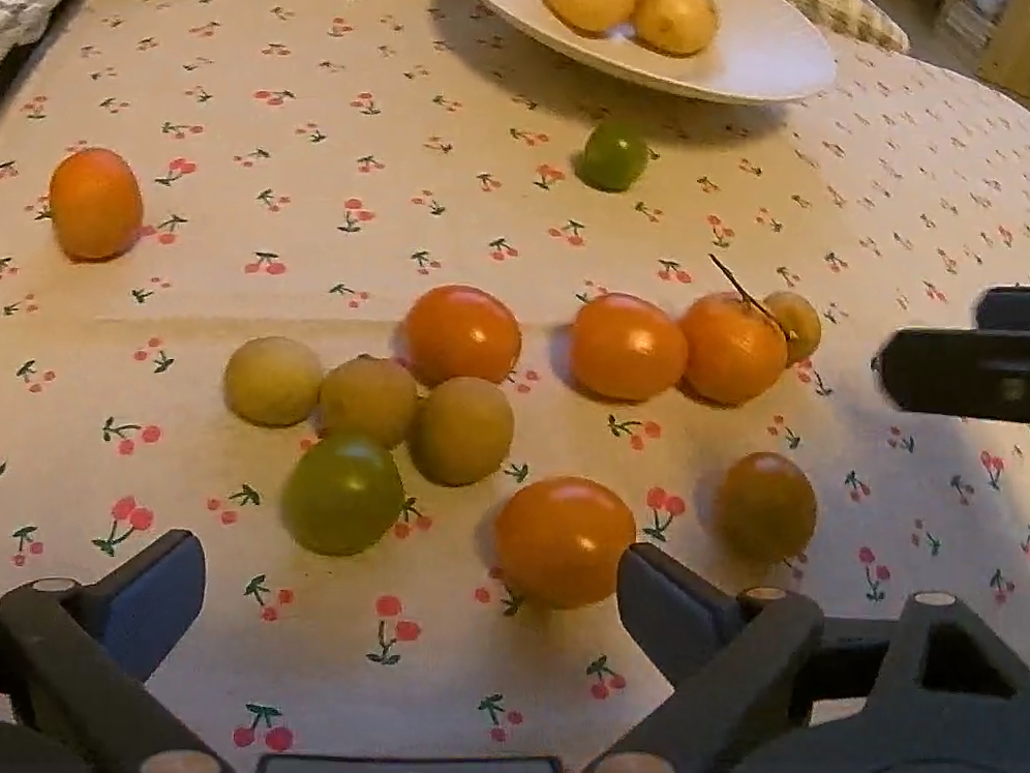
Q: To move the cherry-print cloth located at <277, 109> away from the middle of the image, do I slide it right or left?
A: left
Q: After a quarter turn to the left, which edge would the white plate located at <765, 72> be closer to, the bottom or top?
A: top
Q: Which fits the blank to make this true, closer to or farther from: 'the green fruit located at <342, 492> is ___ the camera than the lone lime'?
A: closer to
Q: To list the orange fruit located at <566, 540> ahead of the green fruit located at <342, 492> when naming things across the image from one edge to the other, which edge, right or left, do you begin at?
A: right
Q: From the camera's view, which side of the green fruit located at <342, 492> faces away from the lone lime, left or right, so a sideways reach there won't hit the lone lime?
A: left
